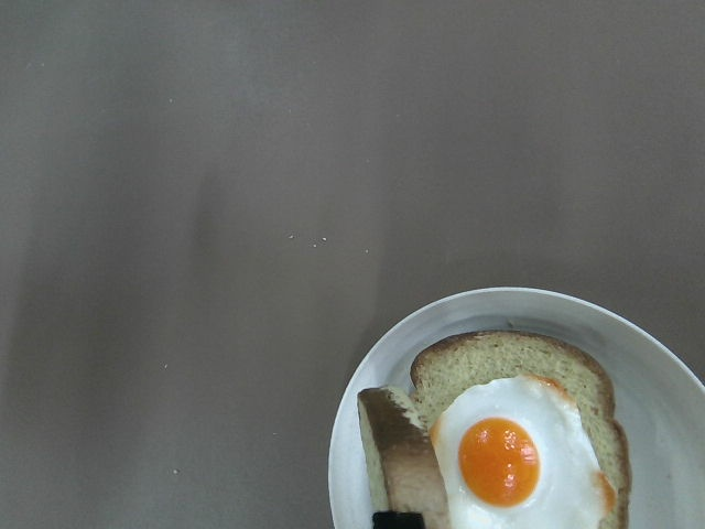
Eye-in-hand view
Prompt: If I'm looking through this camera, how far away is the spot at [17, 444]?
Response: 49.1 centimeters

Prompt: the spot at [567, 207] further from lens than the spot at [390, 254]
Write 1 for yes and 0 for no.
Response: 0

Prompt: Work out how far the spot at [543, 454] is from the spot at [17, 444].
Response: 49.5 centimeters

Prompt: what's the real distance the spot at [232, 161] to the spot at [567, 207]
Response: 25.4 centimeters

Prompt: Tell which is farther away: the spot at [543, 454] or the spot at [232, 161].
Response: the spot at [232, 161]

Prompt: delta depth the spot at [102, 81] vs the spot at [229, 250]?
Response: 12.2 centimeters

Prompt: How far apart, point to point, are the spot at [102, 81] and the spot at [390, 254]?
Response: 38.1 centimeters

